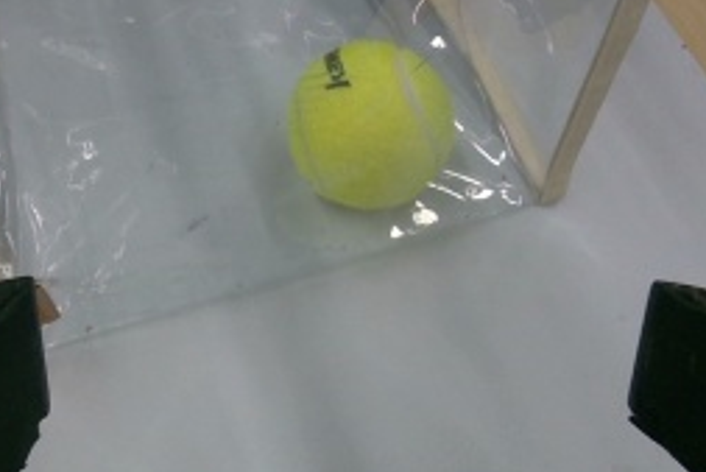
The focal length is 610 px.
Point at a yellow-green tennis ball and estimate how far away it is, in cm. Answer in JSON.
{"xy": [372, 124], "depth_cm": 22.0}
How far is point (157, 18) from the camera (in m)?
0.31
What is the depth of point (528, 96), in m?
0.27
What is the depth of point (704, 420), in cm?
7.8
